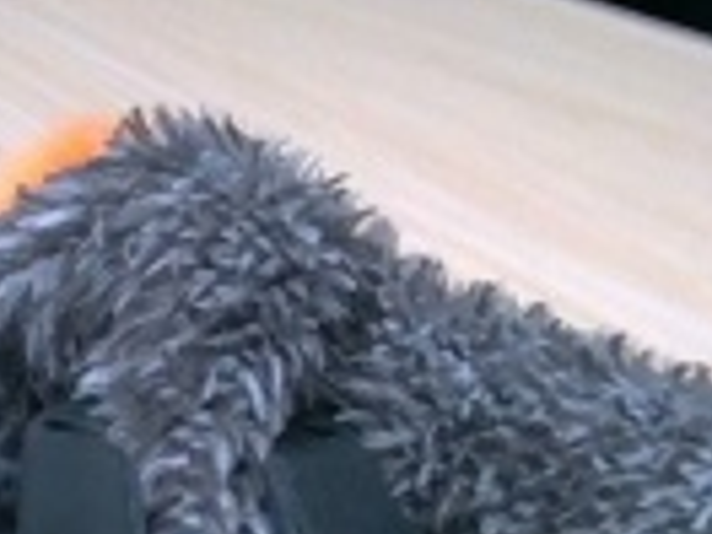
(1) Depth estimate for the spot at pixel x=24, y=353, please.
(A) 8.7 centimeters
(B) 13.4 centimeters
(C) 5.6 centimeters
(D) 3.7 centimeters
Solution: (A)
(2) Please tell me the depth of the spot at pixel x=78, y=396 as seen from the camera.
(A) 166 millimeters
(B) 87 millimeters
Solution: (B)
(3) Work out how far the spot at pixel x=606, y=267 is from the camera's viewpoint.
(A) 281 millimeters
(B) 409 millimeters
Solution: (B)
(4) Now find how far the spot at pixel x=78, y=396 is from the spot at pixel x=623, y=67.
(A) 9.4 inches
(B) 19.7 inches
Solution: (B)
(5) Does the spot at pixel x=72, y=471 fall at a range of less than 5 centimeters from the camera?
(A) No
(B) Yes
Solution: (A)
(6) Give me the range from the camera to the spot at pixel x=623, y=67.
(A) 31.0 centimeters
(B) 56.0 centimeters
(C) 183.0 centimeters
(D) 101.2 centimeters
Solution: (B)
